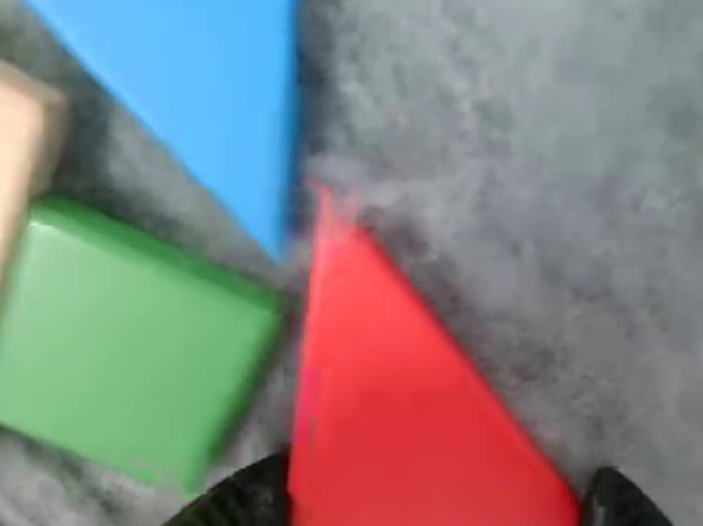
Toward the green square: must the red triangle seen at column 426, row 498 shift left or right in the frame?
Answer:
left
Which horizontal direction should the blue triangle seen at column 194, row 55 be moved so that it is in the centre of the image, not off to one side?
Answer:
right
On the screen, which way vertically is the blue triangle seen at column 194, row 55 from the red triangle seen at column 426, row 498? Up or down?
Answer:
up
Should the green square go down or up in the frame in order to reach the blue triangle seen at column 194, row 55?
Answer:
up
